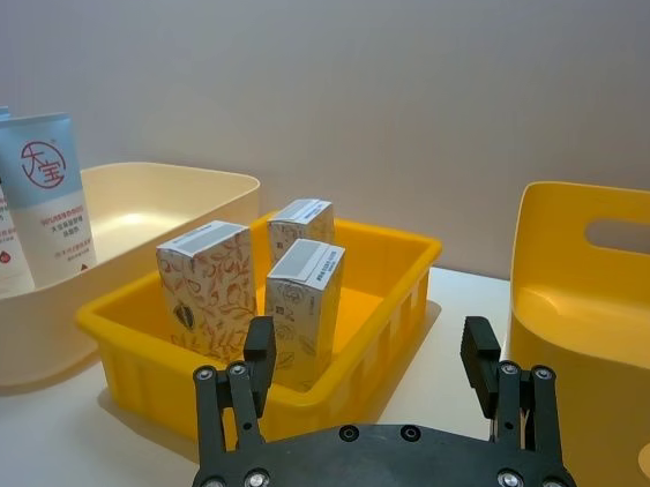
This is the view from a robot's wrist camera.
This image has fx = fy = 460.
1. Depth to pixel column 572, row 246, please.
[1] 12.3 centimeters
[2] 23.0 centimeters
[3] 43.2 centimeters
[4] 81.2 centimeters
[3]
2. Checking: how far is pixel column 497, row 67 from my camera right now?
[1] 87.4 centimeters
[2] 42.2 centimeters
[2]
3. pixel column 500, row 60 further from lens than pixel column 409, row 482
[1] Yes
[2] No
[1]
4. What's the depth of pixel column 151, row 309 in this frame?
[1] 66.4 centimeters
[2] 130.3 centimeters
[3] 33.9 centimeters
[3]
5. For this image, is the camera closer to pixel column 483, row 230 or not, when compared with pixel column 486, row 7?
[1] Yes
[2] No
[2]
6. How far from pixel column 483, row 230 is pixel column 151, row 309?
[1] 33.8 centimeters
[2] 11.4 centimeters
[3] 19.7 centimeters
[4] 6.7 centimeters
[1]
